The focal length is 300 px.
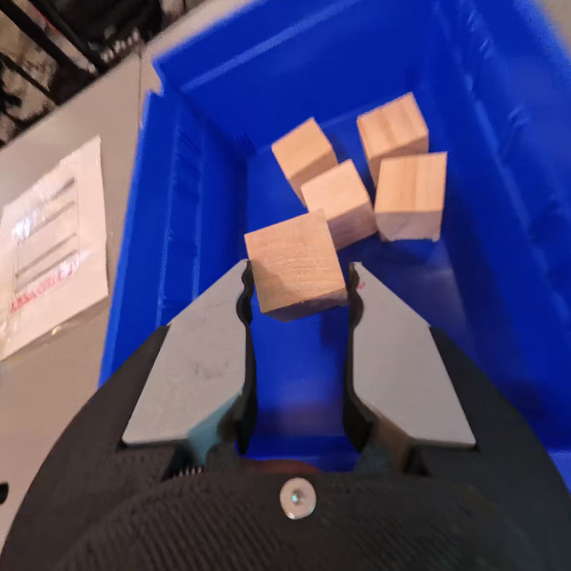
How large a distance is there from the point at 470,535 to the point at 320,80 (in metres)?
0.286

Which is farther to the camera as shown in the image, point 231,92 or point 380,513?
point 231,92

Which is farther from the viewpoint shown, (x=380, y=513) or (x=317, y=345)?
(x=317, y=345)

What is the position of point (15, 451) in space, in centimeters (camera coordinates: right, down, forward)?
(-26.9, 16.9, 31.2)

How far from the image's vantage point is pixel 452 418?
0.209ft

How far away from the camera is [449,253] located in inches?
7.60

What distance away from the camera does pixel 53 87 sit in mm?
2173

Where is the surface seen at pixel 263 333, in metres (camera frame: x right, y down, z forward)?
(-0.015, 0.039, 0.233)

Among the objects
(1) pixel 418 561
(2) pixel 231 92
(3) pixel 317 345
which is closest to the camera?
(1) pixel 418 561

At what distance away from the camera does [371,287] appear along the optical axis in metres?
0.110

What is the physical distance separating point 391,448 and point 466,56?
0.215 meters

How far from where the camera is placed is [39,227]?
447 mm

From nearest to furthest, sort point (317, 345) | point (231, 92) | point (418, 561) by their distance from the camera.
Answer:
1. point (418, 561)
2. point (317, 345)
3. point (231, 92)

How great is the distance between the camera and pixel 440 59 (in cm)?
20.8

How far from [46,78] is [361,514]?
3868mm

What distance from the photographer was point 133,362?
3.22 inches

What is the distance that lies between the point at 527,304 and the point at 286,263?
12.5cm

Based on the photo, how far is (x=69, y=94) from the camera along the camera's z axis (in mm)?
2174

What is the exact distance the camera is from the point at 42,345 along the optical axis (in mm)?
352

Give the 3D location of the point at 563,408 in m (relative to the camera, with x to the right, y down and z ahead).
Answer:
(0.127, 0.056, 0.126)

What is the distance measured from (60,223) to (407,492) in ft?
1.676

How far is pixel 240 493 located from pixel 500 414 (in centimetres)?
5.9
